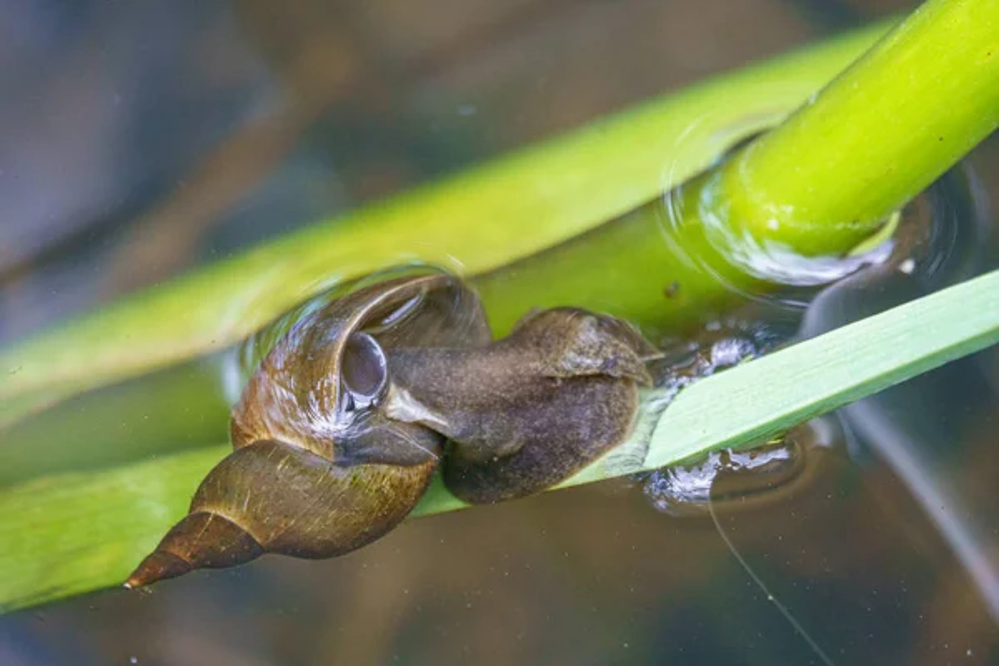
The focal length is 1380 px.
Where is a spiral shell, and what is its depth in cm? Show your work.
Pixel: (323, 435)
Edges: (144, 585), (457, 278)
Span in the image = sqrt((457 - 144)**2 + (585 - 278)**2) = 438 px
Real span ~ 4.5 cm
Depth = focal length * real span / span in the image = 1380 * 4.5 / 438 = 14.2 cm
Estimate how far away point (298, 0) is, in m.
0.186
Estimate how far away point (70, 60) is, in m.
0.178
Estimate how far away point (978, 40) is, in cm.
11.9
